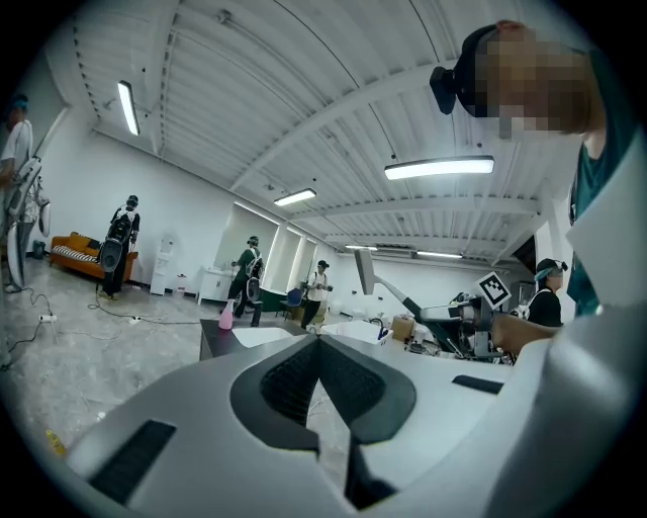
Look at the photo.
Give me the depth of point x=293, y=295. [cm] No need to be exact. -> Around 385 cm
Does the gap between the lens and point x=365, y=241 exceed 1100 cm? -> No
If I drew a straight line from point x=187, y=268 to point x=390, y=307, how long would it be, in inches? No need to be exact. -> Around 228 in
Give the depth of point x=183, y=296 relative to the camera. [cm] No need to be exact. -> Around 257 cm
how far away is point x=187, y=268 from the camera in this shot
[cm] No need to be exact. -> Around 269 cm
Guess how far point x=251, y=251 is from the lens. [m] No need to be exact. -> Around 2.81 m
